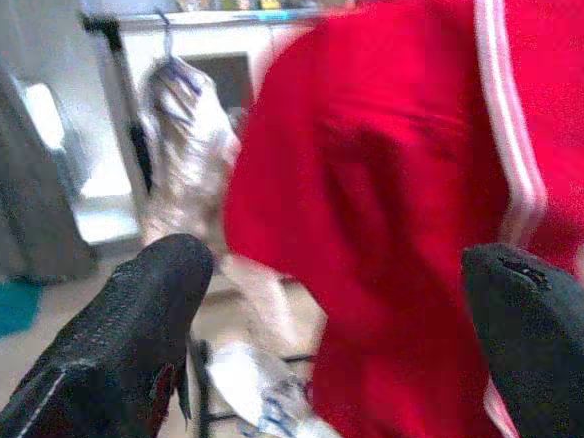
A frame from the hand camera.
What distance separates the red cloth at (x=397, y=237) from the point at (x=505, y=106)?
87 mm
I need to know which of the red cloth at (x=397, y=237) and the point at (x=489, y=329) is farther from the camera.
the red cloth at (x=397, y=237)
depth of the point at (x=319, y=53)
233 mm
